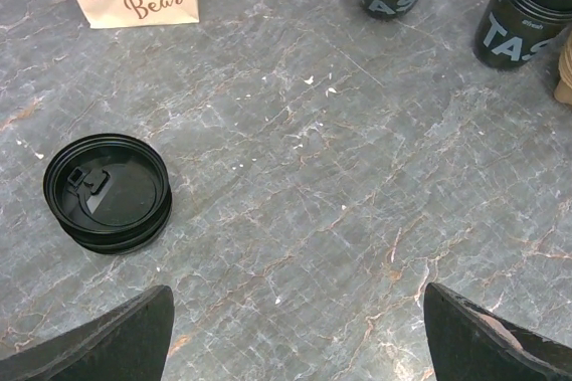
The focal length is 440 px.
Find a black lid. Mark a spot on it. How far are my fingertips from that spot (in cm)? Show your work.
Where the fingertips would meet: pixel (296, 294), depth ≈ 14.9 cm
Black lid: pixel (108, 190), depth ≈ 35.1 cm
Forward = object depth − fingertip depth = 35.1 − 14.9 = 20.2 cm
Right of the fingertips ≈ -15.6 cm
Down from the fingertips ≈ -5.8 cm
Straight-line distance = √(forward² + right² + down²) = √(20.2² + (-15.6)² + (-5.8)²) = 26.2 cm
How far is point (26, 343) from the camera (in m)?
0.350
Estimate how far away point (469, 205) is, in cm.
41.8
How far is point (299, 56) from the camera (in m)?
0.453
